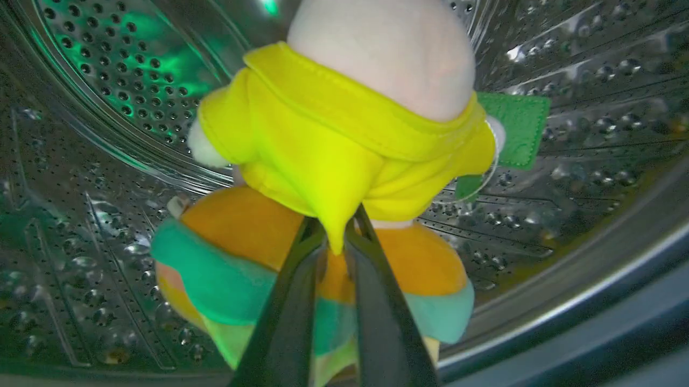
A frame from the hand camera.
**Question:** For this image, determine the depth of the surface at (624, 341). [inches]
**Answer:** 4.0 in

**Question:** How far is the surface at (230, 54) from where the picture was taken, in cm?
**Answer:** 29.0 cm

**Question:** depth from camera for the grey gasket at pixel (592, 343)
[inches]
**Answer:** 4.3 in

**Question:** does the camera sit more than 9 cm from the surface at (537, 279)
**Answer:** yes

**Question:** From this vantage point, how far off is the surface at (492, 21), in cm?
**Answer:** 28.0 cm

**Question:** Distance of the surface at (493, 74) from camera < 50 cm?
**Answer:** yes

